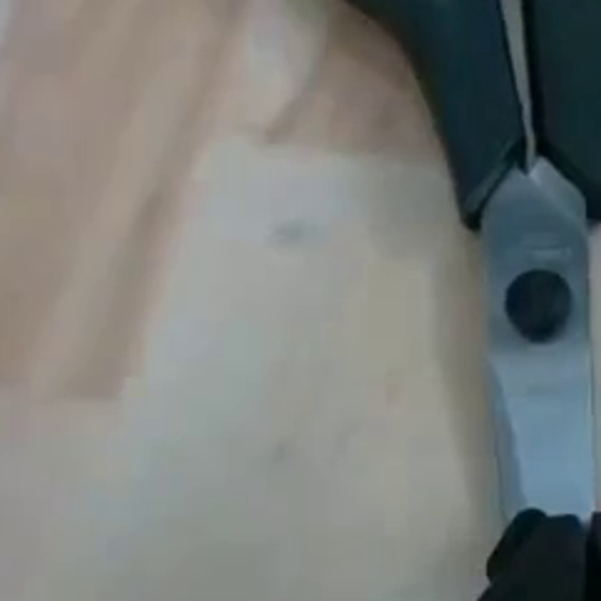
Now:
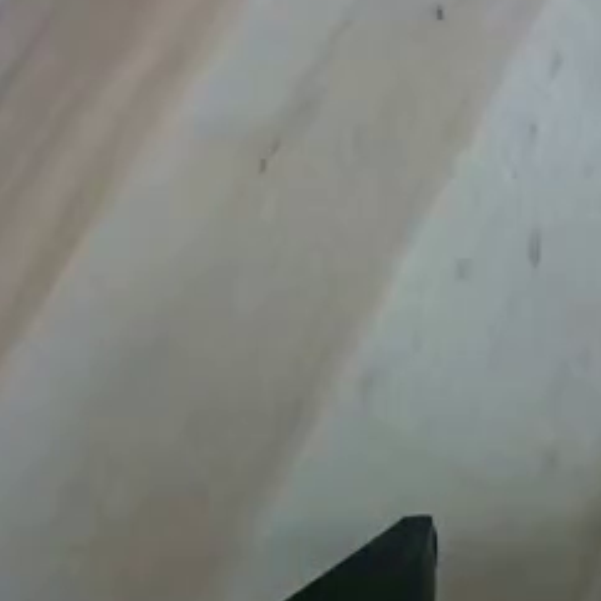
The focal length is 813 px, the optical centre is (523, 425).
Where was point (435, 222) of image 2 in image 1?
out of view
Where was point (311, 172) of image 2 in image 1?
out of view
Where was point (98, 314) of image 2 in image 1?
out of view
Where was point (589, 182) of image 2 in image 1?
out of view
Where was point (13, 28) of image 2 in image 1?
out of view
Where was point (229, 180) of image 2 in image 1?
out of view
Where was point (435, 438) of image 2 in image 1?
out of view
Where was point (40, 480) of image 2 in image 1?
out of view
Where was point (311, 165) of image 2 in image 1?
out of view
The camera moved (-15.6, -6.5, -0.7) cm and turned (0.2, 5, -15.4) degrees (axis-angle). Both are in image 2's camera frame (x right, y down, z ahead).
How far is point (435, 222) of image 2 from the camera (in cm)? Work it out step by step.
Same point in image 1: out of view, so can't triangulate
Depth by eye ≈ 12.7 cm
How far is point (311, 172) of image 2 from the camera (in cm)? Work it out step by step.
Same point in image 1: out of view, so can't triangulate
Depth by eye ≈ 12.7 cm
